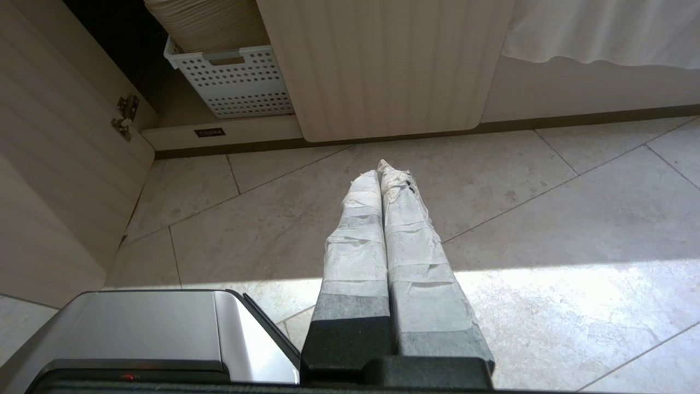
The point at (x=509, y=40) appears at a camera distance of 63.7 cm.
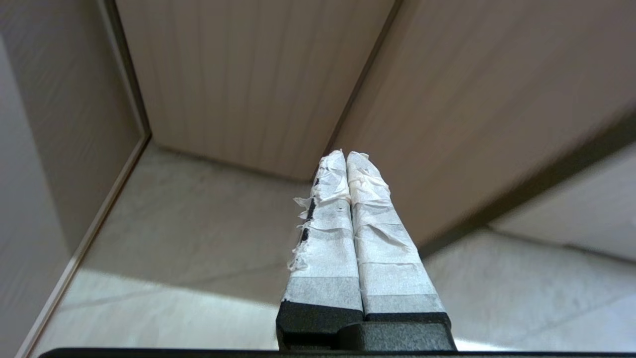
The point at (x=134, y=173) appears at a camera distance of 84.3 cm.
